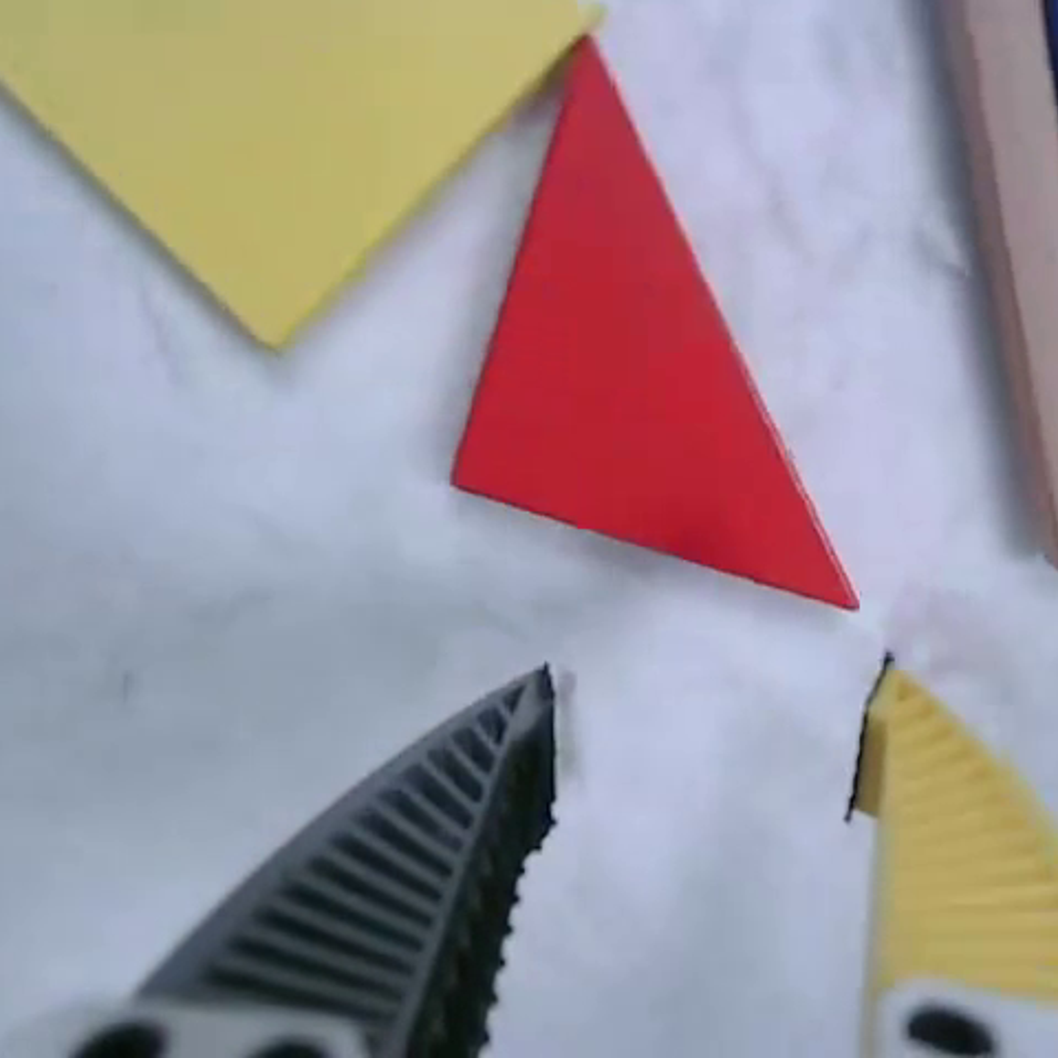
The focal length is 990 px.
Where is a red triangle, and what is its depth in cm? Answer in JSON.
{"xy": [620, 424], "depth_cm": 15.3}
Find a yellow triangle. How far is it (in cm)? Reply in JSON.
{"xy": [272, 133], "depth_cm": 14.6}
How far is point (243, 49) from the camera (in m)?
0.144
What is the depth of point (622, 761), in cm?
17.6
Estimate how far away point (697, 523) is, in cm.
15.6
